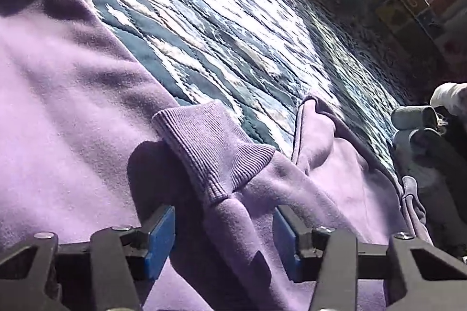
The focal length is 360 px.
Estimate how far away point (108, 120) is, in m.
0.171
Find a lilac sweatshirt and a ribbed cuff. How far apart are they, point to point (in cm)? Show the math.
Lilac sweatshirt: pixel (63, 138), depth ≈ 15.2 cm
Ribbed cuff: pixel (220, 160), depth ≈ 16.8 cm
Offset in the image plane ≈ 7.2 cm
Depth offset = 16.8 - 15.2 = 1.6 cm
Distance = sqrt(offset in the image plane^2 + depth offset^2) = sqrt(7.2^2 + 1.6^2) = 7.4 cm
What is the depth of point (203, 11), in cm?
38.5
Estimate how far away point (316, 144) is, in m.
0.314
